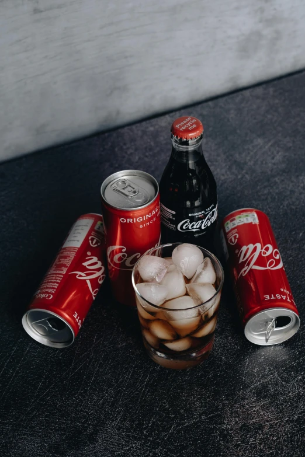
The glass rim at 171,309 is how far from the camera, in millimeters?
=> Maybe 600 mm.
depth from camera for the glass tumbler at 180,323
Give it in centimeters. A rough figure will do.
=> 61 cm from the camera.
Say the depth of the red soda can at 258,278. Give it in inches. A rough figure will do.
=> The depth is 26 in.
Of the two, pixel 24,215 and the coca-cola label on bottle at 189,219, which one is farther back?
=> Pixel 24,215 is the more distant one.
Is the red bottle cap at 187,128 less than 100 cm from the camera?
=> Yep
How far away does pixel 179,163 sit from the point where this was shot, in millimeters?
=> Somewhere near 686 mm.
